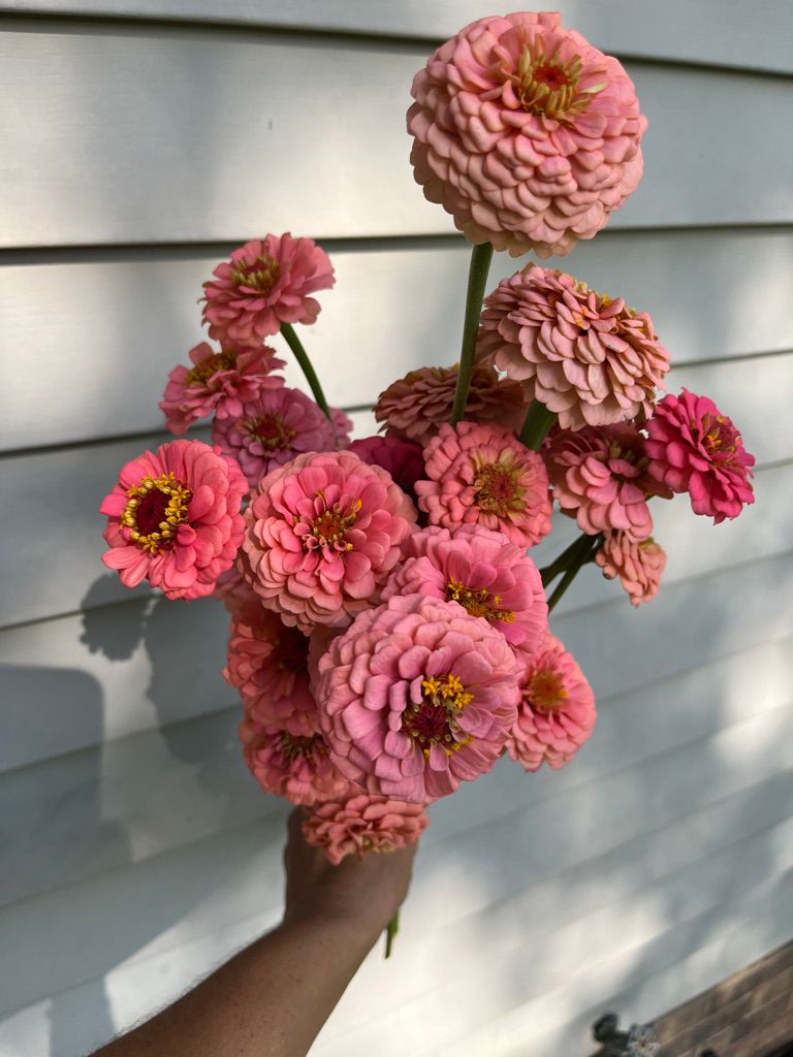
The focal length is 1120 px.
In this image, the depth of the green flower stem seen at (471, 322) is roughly 47.9 centimetres.
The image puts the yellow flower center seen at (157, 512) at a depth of 46.8 centimetres.
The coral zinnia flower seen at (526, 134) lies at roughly 41.4 centimetres from the camera.
